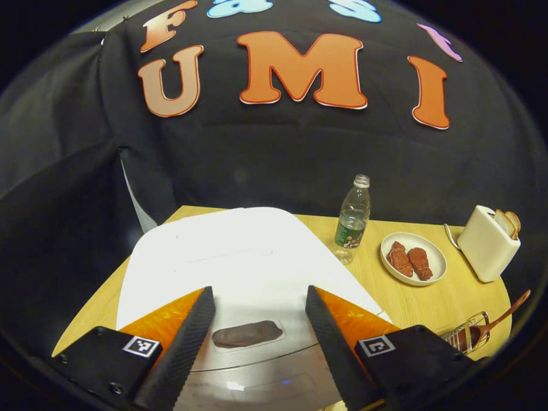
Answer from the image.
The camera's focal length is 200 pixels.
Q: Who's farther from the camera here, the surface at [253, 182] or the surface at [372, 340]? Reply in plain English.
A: Looks like the surface at [253, 182].
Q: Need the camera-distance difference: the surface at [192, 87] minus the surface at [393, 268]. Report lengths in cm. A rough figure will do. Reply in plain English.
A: The surface at [192, 87] is 14 cm farther back.
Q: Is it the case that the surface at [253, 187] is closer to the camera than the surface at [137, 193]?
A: yes
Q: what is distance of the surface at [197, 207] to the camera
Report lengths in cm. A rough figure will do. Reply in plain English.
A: The camera is 72 cm from the surface at [197, 207].
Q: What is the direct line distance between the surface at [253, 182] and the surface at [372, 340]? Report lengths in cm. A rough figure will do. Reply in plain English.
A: roughly 62 cm
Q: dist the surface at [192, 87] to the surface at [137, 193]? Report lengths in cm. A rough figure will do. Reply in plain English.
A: Close to 63 cm.
